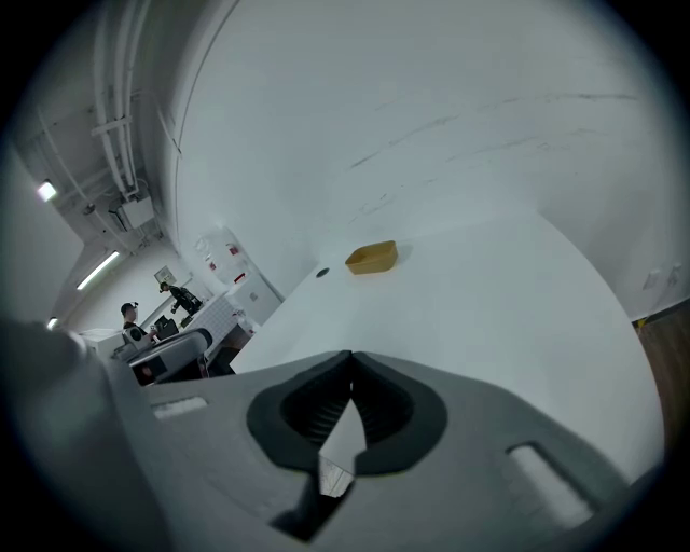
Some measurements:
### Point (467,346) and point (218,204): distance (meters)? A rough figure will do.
Around 1.90 m

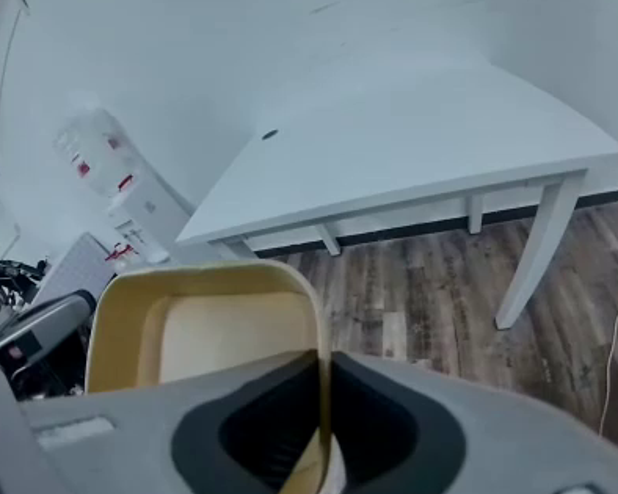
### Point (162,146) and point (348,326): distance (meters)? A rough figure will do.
Around 1.56 m

